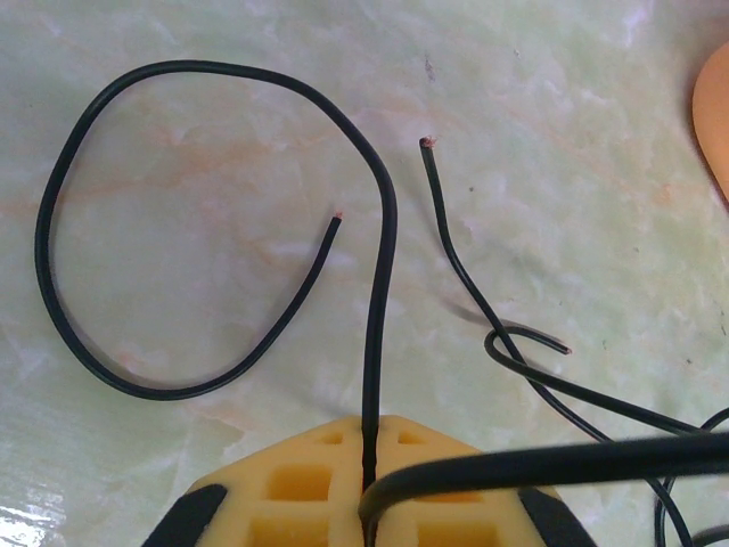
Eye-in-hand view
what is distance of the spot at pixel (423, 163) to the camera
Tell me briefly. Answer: About 6.7 inches from the camera.
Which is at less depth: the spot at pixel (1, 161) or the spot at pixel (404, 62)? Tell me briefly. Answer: The closer one is the spot at pixel (1, 161).
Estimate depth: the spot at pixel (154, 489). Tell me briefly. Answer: I'd say 5.1 inches.
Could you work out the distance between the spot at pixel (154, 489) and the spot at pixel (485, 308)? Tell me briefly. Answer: Around 5.0 inches.
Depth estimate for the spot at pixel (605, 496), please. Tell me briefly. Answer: Roughly 7.3 inches from the viewpoint.
